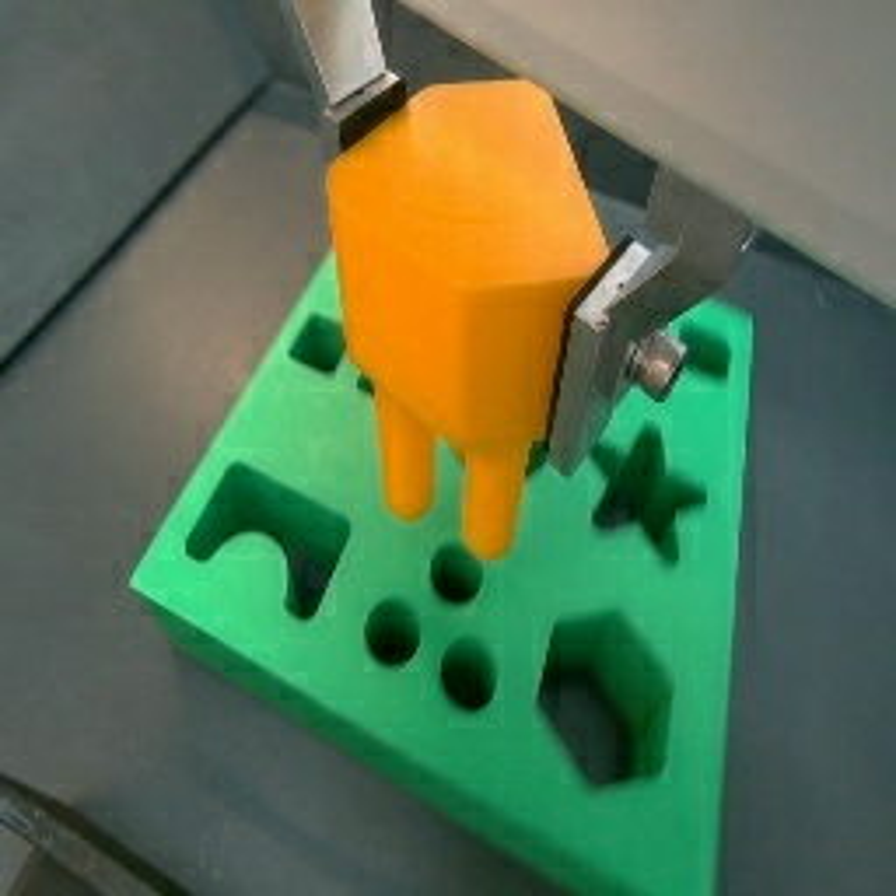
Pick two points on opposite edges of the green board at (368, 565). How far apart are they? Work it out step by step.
Physical size: about 24.2 cm
Opposite edges: (152, 542), (733, 606)
Size in the image = sqrt((733 - 152)^2 + (606 - 542)^2) = 585 px
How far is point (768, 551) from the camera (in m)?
0.294
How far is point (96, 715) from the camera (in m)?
0.243
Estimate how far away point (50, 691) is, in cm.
24.7
